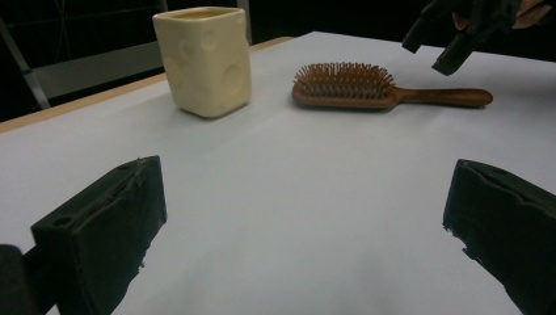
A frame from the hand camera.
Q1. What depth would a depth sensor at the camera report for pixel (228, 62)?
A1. ~31.7 centimetres.

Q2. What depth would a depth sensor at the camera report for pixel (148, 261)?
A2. ~18.0 centimetres.

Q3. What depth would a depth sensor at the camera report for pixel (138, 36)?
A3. ~178.2 centimetres.

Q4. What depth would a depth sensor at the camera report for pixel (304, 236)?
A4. ~19.3 centimetres.

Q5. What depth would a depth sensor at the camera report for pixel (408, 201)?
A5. ~21.8 centimetres.

